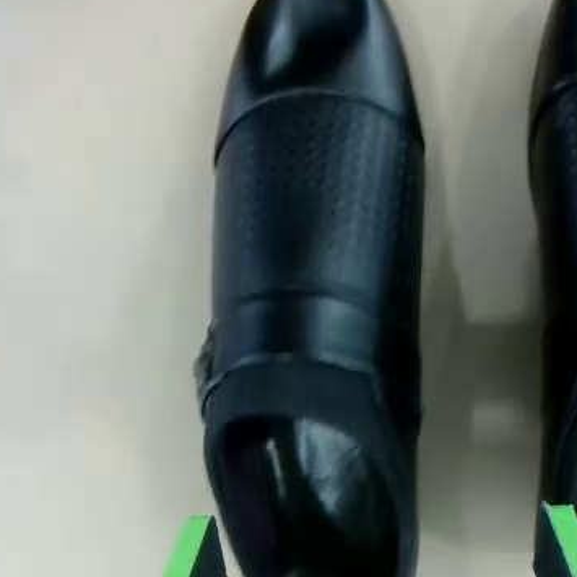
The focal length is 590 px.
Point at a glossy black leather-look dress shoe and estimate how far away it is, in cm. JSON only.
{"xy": [311, 361], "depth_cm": 17.3}
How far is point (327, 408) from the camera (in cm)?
16.7
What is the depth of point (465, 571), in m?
0.282
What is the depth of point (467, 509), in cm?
27.2
